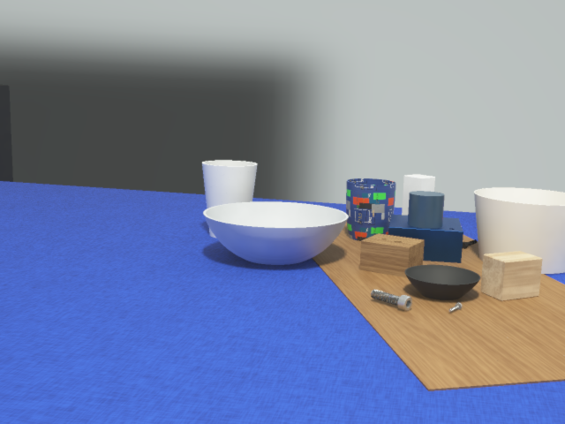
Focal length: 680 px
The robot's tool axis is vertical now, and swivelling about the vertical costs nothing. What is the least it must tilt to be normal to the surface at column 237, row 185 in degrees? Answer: 84
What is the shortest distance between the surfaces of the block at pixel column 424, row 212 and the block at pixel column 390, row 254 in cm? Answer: 2.4
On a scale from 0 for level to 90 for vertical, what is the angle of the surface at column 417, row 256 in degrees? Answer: 90
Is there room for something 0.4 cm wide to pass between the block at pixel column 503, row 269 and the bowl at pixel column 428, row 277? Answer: yes
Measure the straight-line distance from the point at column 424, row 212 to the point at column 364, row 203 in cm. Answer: 12.1
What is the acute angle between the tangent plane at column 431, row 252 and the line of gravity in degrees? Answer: 0
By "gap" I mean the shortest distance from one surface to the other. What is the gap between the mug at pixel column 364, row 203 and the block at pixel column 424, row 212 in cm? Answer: 0.7
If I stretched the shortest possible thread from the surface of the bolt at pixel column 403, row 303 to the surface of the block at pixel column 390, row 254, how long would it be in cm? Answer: 10.4
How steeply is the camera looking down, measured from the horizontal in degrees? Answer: 10
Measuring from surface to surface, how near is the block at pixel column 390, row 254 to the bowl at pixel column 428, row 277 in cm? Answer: 3.0
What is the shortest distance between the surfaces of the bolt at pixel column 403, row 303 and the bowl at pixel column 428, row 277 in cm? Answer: 3.1
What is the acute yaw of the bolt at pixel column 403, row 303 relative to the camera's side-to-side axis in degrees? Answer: 47
